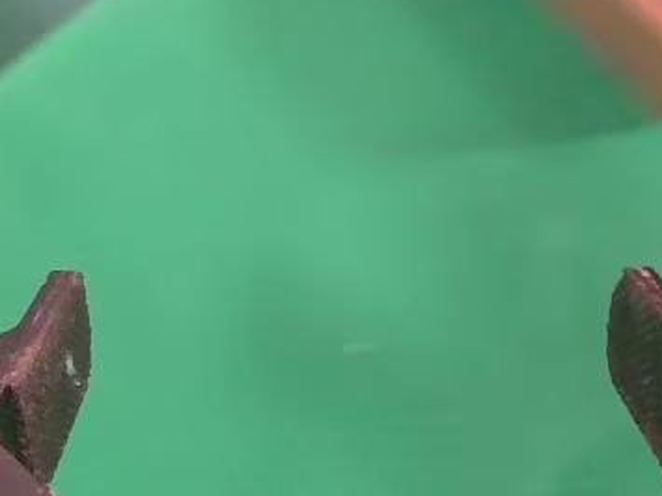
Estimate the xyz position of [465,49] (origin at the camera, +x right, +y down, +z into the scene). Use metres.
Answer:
(0.050, -0.074, 0.307)

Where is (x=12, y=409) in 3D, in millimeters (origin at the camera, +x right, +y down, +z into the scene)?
(-46, 23, 115)

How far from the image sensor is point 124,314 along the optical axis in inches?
12.02

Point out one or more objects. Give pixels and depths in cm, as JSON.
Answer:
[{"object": "box", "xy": [610, 8], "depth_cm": 26.5}]

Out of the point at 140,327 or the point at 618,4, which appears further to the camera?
the point at 140,327

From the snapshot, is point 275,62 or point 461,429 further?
point 275,62

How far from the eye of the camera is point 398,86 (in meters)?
0.308

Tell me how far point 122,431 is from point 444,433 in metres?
0.117

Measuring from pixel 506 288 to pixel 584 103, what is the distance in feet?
0.239

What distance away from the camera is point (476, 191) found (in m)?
0.293

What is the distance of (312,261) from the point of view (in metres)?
0.297

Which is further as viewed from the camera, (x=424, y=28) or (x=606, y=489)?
(x=424, y=28)

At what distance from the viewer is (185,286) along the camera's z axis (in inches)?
11.96

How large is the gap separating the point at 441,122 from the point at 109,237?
13.5cm

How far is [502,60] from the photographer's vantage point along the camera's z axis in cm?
30.3

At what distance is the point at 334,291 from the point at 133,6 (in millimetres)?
151

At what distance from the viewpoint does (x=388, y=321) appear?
0.942ft

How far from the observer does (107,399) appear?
11.75 inches
